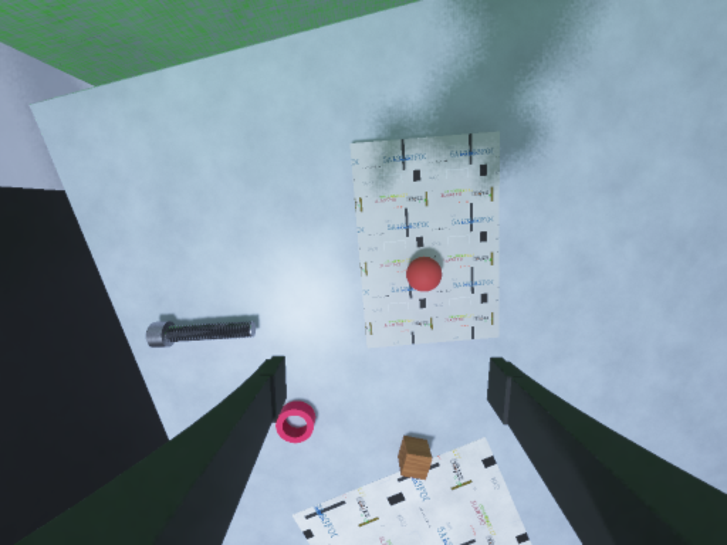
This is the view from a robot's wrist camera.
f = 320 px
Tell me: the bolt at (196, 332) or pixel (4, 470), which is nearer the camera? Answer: the bolt at (196, 332)
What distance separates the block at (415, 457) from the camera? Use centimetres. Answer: ~40.4cm
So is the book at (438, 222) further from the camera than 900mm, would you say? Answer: no
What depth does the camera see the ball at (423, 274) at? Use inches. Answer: ~13.4in
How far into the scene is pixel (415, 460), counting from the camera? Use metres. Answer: ~0.405m
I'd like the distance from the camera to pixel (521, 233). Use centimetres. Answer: ~38.6cm
